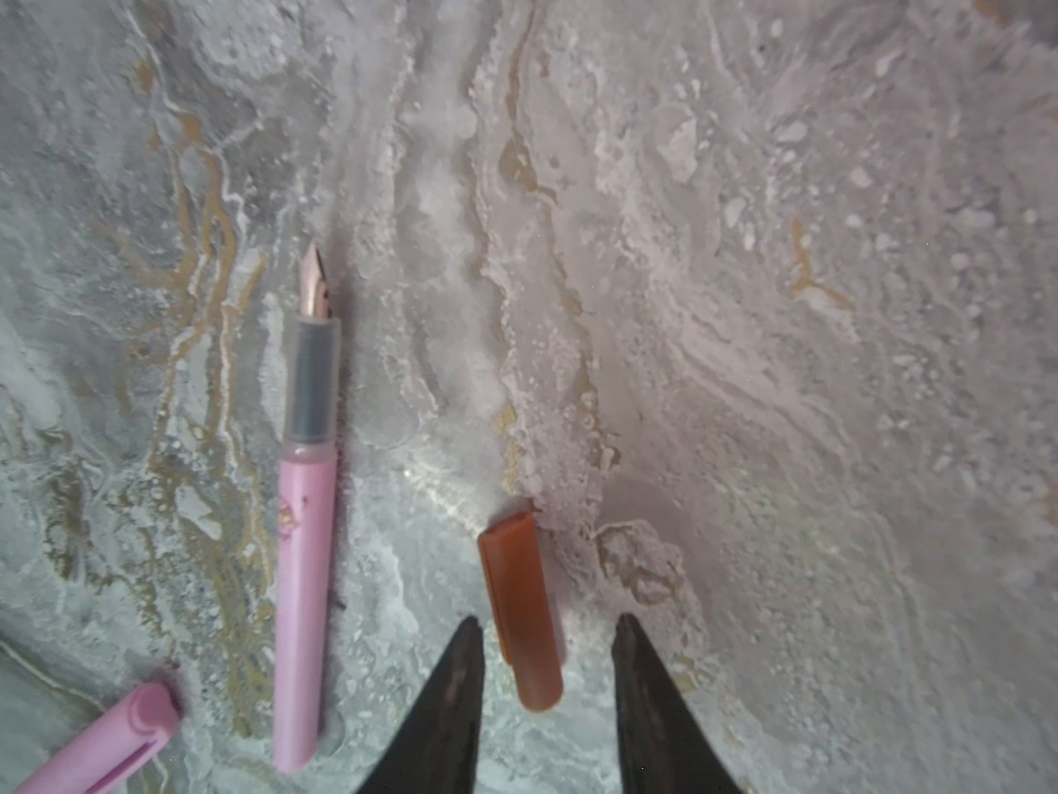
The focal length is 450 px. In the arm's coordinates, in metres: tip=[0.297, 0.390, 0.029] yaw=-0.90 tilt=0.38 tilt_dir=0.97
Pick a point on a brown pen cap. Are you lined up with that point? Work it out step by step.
Brown pen cap: pixel (518, 612)
Where the gripper would land: (548, 623)
Offset right in the image ≈ -0.007 m
Offset up in the image ≈ 0.003 m
Image right, in the arm's axes = (cos(yaw), sin(yaw)) = (cos(-0.90), sin(-0.90)) = (0.622, -0.783)
Image up, in the arm's axes = (-sin(yaw), cos(yaw)) = (0.783, 0.622)
Move = offset right × image right + offset up × image up = -0.007 × (0.622, -0.783) + 0.003 × (0.783, 0.622) = (-0.002, 0.007) m
Goal = tip + move = (0.297, 0.390) + (-0.002, 0.007) = (0.295, 0.397) m
Length of the move = √((-0.002)² + 0.007²) = 0.007 m
Lined up (within 0.02 m)? 0.007 < 0.02, so yes
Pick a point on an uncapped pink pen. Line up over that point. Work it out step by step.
Uncapped pink pen: pixel (303, 583)
Where the gripper would land: (548, 623)
Offset right in the image ≈ -0.059 m
Offset up in the image ≈ 0.006 m
Image right, in the arm's axes = (cos(yaw), sin(yaw)) = (cos(-0.90), sin(-0.90)) = (0.622, -0.783)
Image up, in the arm's axes = (-sin(yaw), cos(yaw)) = (0.783, 0.622)
Move = offset right × image right + offset up × image up = -0.059 × (0.622, -0.783) + 0.006 × (0.783, 0.622) = (-0.032, 0.050) m
Goal = tip + move = (0.297, 0.390) + (-0.032, 0.050) = (0.265, 0.440) m
Length of the move = √((-0.032)² + 0.050²) = 0.059 m
Already lined up (within 0.02 m)? 0.059 ≥ 0.02, so no
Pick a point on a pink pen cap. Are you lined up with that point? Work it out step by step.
Pink pen cap: pixel (114, 742)
Where the gripper would land: (548, 623)
Offset right in the image ≈ -0.116 m
Offset up in the image ≈ -0.040 m
Image right, in the arm's axes = (cos(yaw), sin(yaw)) = (cos(-0.90), sin(-0.90)) = (0.622, -0.783)
Image up, in the arm's axes = (-sin(yaw), cos(yaw)) = (0.783, 0.622)
Move = offset right × image right + offset up × image up = -0.116 × (0.622, -0.783) + (-0.040) × (0.783, 0.622) = (-0.103, 0.066) m
Goal = tip + move = (0.297, 0.390) + (-0.103, 0.066) = (0.194, 0.456) m
Length of the move = √((-0.103)² + 0.066²) = 0.122 m
Lined up (within 0.02 m)? 0.122 ≥ 0.02, so no
